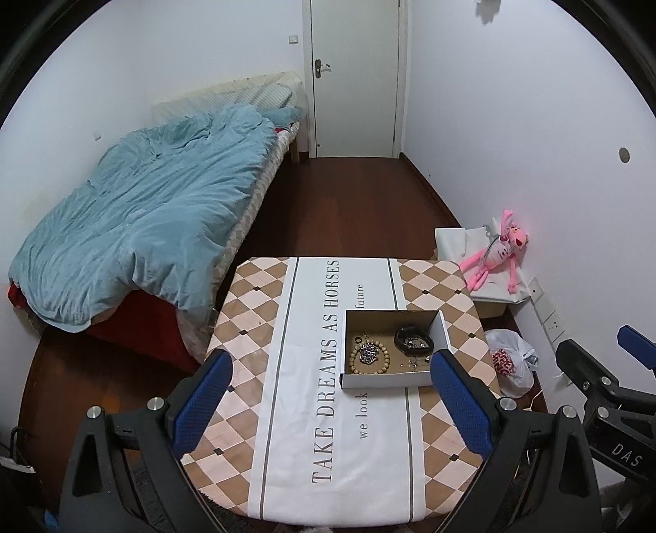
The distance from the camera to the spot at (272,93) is 1712 millimetres.
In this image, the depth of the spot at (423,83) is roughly 1474 millimetres.
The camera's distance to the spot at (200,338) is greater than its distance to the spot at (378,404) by 174 millimetres.
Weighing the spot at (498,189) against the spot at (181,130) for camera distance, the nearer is the spot at (498,189).
